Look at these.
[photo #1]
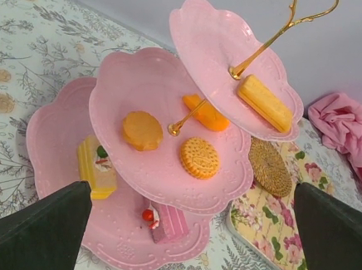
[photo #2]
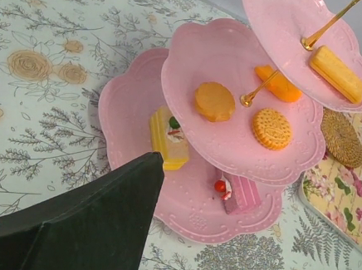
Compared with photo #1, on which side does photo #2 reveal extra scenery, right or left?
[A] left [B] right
A
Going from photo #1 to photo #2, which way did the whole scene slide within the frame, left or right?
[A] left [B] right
B
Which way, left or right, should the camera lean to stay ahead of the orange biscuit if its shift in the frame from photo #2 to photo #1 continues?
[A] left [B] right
A
